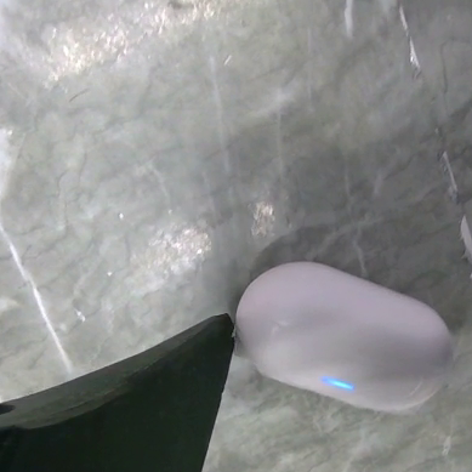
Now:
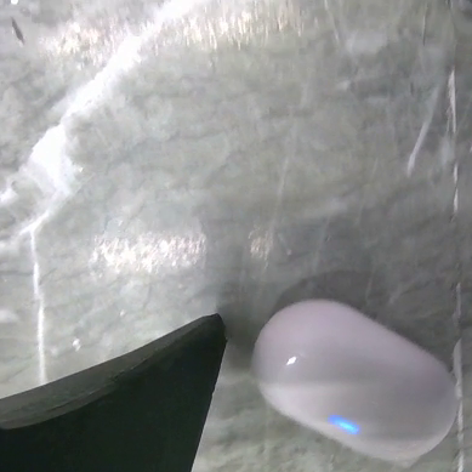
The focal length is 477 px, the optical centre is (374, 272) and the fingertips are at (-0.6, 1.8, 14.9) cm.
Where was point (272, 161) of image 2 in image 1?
[197, 66]
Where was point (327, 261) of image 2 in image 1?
[292, 162]
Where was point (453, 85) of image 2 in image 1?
out of view
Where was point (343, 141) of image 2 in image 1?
[265, 18]
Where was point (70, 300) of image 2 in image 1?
[57, 273]
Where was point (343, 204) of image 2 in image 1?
[289, 93]
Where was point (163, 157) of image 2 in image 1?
[84, 94]
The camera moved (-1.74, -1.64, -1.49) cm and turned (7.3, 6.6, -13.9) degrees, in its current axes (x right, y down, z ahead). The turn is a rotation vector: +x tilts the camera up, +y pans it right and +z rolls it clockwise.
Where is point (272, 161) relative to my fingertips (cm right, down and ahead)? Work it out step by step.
Match in image 1: (197, 66)
Lens distortion: small
With the camera's turn undone = (197, 66) rotated by (-7.3, -6.6, 13.9) degrees = (191, 85)
Disparity in x = 191 − 272 = -81 px
Pixels from centre = 191 − 374 = -183 px
Depth = (focal length × move right − pixels from centre × move ahead) ÷ disparity = (477 × (-1.74) − (-183) × (-1.49)) ÷ (-81) = (-829.98 − 272.67) ÷ (-81) = -1102.65 ÷ (-81) = 13.6 cm
Right of the camera = (x − centre x) × depth ÷ focal length = (272 − 374) × 13.6 ÷ 477 = -2.9 cm
Down from the camera = (y − centre y) × depth ÷ focal length = (161 − 272) × 13.6 ÷ 477 = -3.2 cm
From the fingertips = (right, down, depth) − fingertips = (-2.9, -3.2, 13.6) − (-0.6, 1.8, 14.9) = (-2.3, -5.0, -1.3) cm
Between the fingers? no
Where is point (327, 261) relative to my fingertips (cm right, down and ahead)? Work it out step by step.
Match in image 1: (292, 162)
Lens distortion: small
With the camera's turn undone = (292, 162) rotated by (-7.3, -6.6, 13.9) degrees = (259, 199)
Disparity in x = 259 − 327 = -68 px
Pixels from centre = 259 − 374 = -115 px
Depth = (focal length × move right − pixels from centre × move ahead) ÷ disparity = (477 × (-1.74) − (-115) × (-1.49)) ÷ (-68) = (-829.98 − 171.35) ÷ (-68) = -1001.33 ÷ (-68) = 14.7 cm
Right of the camera = (x − centre x) × depth ÷ focal length = (327 − 374) × 14.7 ÷ 477 = -1.4 cm
Down from the camera = (y − centre y) × depth ÷ focal length = (261 − 272) × 14.7 ÷ 477 = -0.3 cm
From the fingertips = (right, down, depth) − fingertips = (-1.4, -0.3, 14.7) − (-0.6, 1.8, 14.9) = (-0.8, -2.1, -0.2) cm
Between the fingers? maybe
